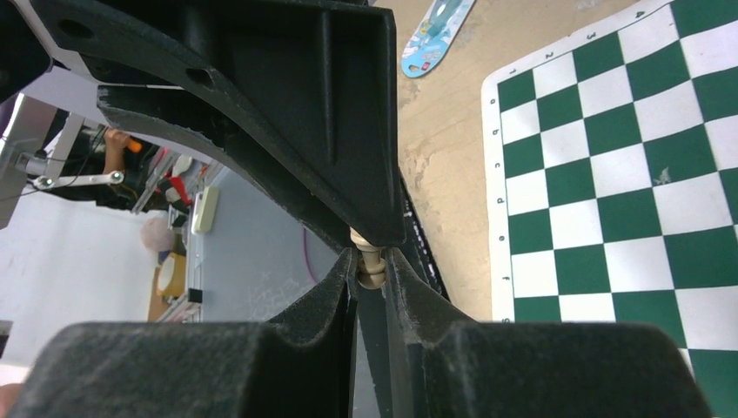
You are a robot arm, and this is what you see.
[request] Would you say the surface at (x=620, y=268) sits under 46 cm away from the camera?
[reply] yep
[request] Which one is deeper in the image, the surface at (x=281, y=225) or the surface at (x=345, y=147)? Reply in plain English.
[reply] Between the surface at (x=345, y=147) and the surface at (x=281, y=225), the greater distance from the camera belongs to the surface at (x=281, y=225).
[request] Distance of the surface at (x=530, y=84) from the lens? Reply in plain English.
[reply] The z-distance from the camera to the surface at (x=530, y=84) is 36.7 cm.
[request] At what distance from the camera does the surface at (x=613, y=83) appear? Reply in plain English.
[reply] The estimated depth of the surface at (x=613, y=83) from the camera is 31.0 cm.
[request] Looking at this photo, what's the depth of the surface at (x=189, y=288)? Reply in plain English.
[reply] The distance from the camera to the surface at (x=189, y=288) is 74.7 cm.
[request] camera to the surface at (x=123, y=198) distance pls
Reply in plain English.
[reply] The depth of the surface at (x=123, y=198) is 156.7 cm.
